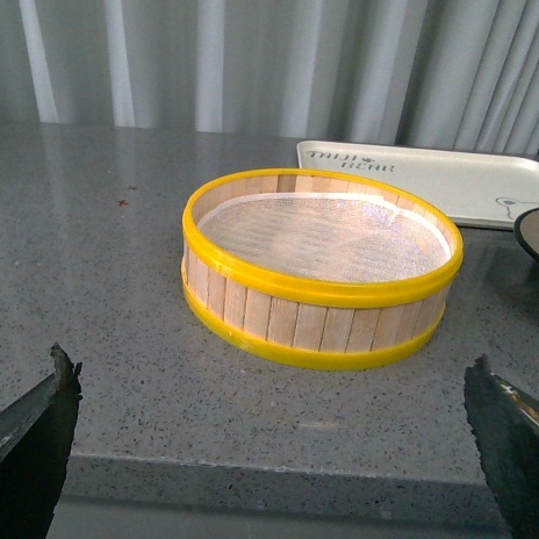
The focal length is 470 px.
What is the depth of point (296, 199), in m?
0.466
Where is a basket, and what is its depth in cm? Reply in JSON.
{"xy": [302, 320], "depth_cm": 29.4}
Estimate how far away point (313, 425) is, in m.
0.272
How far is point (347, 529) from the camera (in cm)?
26.2
